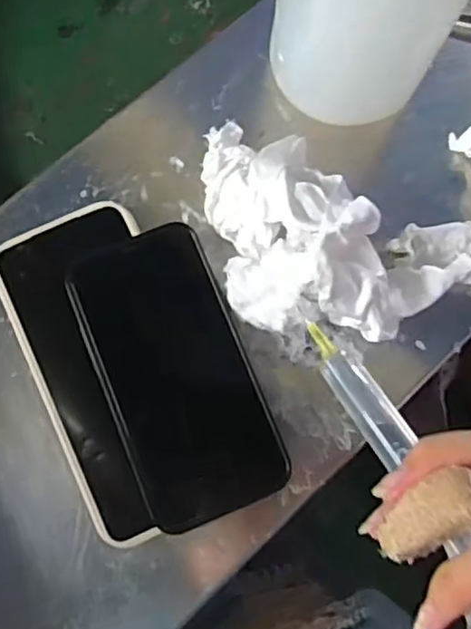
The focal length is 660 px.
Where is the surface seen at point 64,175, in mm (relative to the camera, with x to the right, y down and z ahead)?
(-100, -83, 384)

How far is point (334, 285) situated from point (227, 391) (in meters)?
0.078

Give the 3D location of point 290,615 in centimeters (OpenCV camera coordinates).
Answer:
(3.7, 20.2, 46.8)

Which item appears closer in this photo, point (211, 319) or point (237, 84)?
point (211, 319)

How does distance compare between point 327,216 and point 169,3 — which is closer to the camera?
point 327,216

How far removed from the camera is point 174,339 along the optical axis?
0.348 metres

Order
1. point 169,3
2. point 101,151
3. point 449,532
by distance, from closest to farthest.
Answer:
1. point 449,532
2. point 101,151
3. point 169,3

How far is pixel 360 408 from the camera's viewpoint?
27.1cm

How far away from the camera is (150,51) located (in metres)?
0.434

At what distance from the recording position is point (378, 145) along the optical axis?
39.9 cm

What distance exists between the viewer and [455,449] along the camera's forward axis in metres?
0.240

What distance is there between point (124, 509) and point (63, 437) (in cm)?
4.8

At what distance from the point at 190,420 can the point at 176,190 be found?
13.3 cm

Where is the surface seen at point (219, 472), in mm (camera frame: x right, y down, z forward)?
(-8, 78, 340)

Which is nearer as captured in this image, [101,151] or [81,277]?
[81,277]

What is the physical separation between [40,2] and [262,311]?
0.276 metres

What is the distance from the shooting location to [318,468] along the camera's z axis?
14.28 inches

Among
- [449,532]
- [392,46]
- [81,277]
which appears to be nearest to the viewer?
[449,532]

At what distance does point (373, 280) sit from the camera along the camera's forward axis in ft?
1.109

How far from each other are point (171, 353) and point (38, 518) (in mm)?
109

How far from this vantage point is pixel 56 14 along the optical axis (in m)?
0.437

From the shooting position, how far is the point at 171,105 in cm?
39.6

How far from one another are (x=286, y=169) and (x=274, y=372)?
11.0 cm
